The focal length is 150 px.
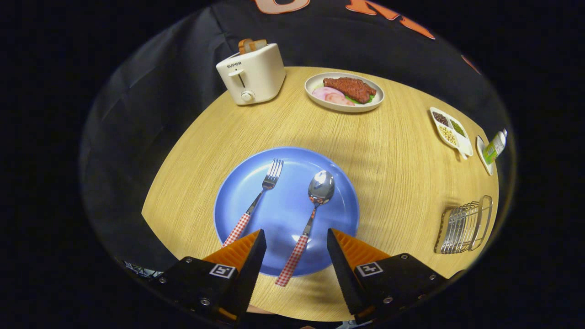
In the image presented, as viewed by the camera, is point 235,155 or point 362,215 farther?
point 235,155

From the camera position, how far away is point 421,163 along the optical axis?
206mm

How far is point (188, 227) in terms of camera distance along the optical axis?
8.22 inches

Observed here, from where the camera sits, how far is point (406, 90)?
312 mm

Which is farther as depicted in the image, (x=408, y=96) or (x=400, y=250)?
(x=408, y=96)

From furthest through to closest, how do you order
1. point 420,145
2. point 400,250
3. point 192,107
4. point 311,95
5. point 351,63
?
point 192,107, point 351,63, point 311,95, point 420,145, point 400,250

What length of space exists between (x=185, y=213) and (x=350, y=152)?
1.095 feet

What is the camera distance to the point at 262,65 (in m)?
0.24

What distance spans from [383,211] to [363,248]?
112 millimetres

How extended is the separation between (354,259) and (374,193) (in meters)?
0.14

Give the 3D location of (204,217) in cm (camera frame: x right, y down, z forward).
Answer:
(-16.1, 9.4, 21.5)

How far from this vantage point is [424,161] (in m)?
0.21

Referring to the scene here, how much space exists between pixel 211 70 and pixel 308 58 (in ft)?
1.59

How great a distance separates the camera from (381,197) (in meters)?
0.19

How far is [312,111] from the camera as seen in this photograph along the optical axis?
0.987 ft

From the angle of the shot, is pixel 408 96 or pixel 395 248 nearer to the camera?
pixel 395 248

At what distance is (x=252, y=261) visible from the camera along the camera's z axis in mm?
91

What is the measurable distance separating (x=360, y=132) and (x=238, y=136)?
245mm

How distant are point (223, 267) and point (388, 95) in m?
0.49

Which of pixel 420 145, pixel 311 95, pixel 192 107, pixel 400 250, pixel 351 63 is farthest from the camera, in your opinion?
pixel 192 107

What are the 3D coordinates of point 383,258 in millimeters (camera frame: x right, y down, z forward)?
(62, 72, 76)

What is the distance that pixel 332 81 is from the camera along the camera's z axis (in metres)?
0.32

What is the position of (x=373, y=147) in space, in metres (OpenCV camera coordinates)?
(0.135, -0.046, 0.236)
